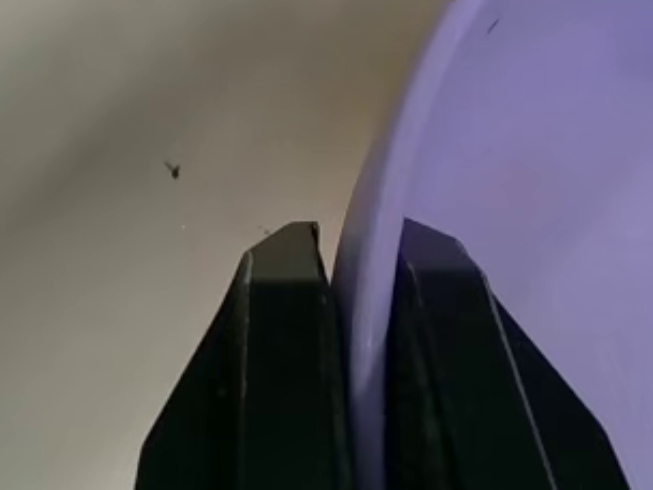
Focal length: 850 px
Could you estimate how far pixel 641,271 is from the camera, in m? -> around 0.135m
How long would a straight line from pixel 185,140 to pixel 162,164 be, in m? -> around 0.011m
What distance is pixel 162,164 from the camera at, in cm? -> around 25.2cm
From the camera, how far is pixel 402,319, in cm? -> around 7.4cm
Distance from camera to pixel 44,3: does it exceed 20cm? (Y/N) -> Y
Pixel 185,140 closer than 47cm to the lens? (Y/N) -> Y
